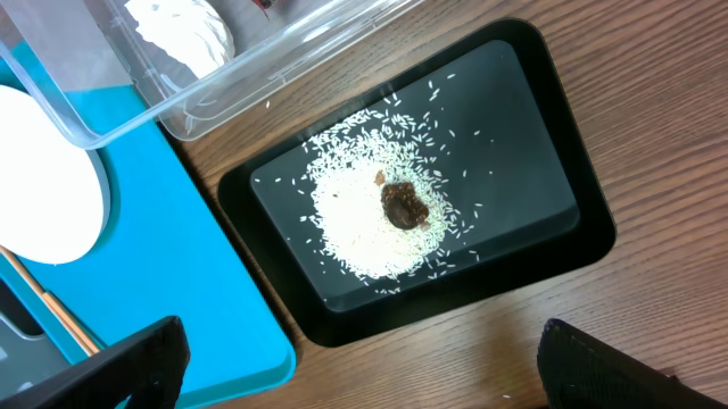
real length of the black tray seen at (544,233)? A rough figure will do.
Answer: 285 mm or so.
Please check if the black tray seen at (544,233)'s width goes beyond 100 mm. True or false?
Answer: True.
